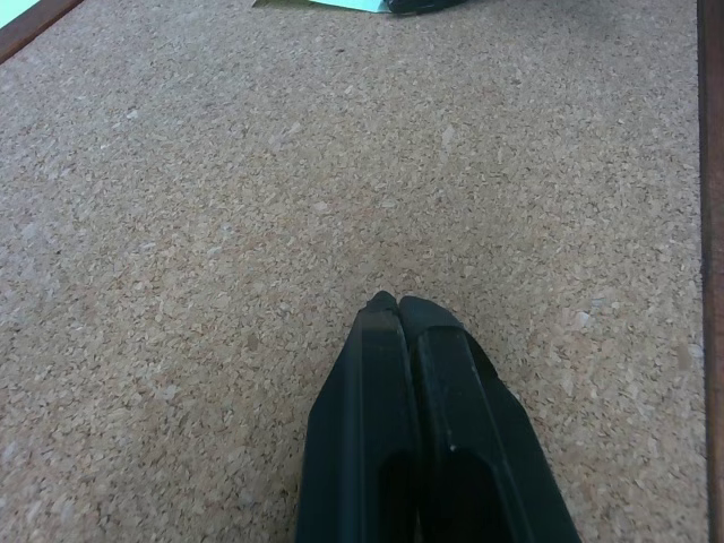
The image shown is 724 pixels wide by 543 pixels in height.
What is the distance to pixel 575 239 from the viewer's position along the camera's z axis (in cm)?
11.2

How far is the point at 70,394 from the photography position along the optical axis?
0.332ft

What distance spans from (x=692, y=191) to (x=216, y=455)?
0.135m

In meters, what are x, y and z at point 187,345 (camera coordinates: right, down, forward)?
(-0.042, 0.017, 0.105)

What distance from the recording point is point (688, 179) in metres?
0.120

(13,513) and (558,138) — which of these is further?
(558,138)

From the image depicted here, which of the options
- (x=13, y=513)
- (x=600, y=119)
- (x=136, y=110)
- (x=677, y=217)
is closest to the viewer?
(x=13, y=513)

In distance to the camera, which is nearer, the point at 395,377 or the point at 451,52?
the point at 395,377

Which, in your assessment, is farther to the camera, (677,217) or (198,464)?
(677,217)

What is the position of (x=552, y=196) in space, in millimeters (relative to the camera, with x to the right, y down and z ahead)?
(51, -21, 120)

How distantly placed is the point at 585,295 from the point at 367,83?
100mm

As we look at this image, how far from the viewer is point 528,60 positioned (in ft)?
0.501

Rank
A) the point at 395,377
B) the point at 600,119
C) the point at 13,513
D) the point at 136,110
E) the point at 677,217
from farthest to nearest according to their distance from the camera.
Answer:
1. the point at 136,110
2. the point at 600,119
3. the point at 677,217
4. the point at 13,513
5. the point at 395,377

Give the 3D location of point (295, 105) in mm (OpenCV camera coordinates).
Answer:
(-23, -57, 150)

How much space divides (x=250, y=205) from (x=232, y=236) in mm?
12

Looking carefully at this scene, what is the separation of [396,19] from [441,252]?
113 mm

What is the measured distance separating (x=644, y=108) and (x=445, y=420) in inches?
5.07

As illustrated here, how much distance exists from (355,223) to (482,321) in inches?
1.67

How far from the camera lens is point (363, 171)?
5.13 inches

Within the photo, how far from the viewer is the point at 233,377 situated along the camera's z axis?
10.0cm

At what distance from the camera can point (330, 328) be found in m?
0.105

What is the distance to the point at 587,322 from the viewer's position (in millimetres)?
100

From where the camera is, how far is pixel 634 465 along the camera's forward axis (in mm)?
84
